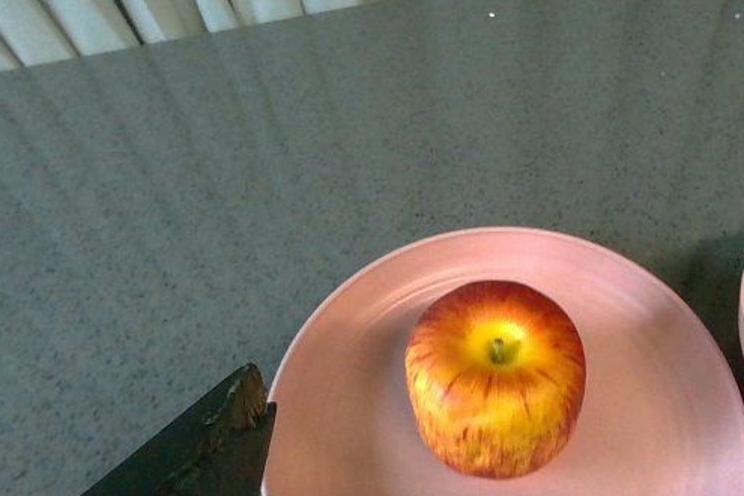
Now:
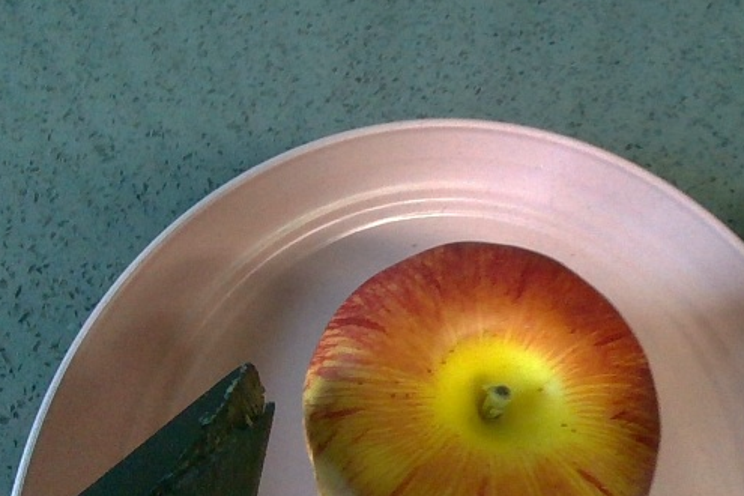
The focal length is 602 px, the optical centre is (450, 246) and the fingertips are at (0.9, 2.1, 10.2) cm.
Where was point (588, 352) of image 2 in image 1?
[539, 320]
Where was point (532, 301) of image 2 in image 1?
[511, 300]
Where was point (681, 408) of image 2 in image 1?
[634, 381]
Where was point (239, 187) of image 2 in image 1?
[354, 281]
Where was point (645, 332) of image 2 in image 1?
[608, 339]
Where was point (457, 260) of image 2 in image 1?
[473, 287]
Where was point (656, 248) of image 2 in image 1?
[607, 289]
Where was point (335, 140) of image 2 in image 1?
[407, 249]
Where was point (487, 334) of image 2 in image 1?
[490, 317]
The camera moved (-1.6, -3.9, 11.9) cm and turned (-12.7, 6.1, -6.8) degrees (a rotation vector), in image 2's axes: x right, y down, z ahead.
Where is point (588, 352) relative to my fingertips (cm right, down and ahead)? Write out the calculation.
Same point in image 1: (539, 320)
Lens distortion: small
Corrected for the turn = (539, 320) rotated by (12.7, -6.1, 6.8) degrees = (473, 192)
Shift in y = 192 - 352 = -160 px
Pixels from centre = 192 - 246 = -54 px
Depth = (focal length * move down - pixels from centre * move ahead) / shift = (602 * (-3.9) - (-54) * 11.9) / (-160) = (-2347.8 - (-642.6)) / (-160) = -1705.2 / (-160) = 10.7 cm
Right of the camera = (x - centre x) * depth / focal length = (588 - 450) * 10.7 / 602 = 2.5 cm
Down from the camera = (y - centre y) * depth / focal length = (352 - 246) * 10.7 / 602 = 1.9 cm
From the fingertips = (right, down, depth) - fingertips = (2.5, 1.9, 10.7) - (0.9, 2.1, 10.2) = (1.6, -0.2, 0.5) cm
Between the fingers? maybe
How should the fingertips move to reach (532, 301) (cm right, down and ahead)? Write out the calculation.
Same point in image 1: (511, 300)
Lens distortion: small
Corrected for the turn = (511, 300) rotated by (12.7, -6.1, 6.8) degrees = (448, 169)
Shift in y = 169 - 301 = -132 px
Pixels from centre = 169 - 246 = -77 px
Depth = (focal length * move down - pixels from centre * move ahead) / shift = (602 * (-3.9) - (-77) * 11.9) / (-132) = (-2347.8 - (-916.3)) / (-132) = -1431.5 / (-132) = 10.8 cm
Right of the camera = (x - centre x) * depth / focal length = (532 - 450) * 10.8 / 602 = 1.5 cm
Down from the camera = (y - centre y) * depth / focal length = (301 - 246) * 10.8 / 602 = 1.0 cm
From the fingertips = (right, down, depth) - fingertips = (1.5, 1.0, 10.8) - (0.9, 2.1, 10.2) = (0.6, -1.1, 0.6) cm
Between the fingers? maybe
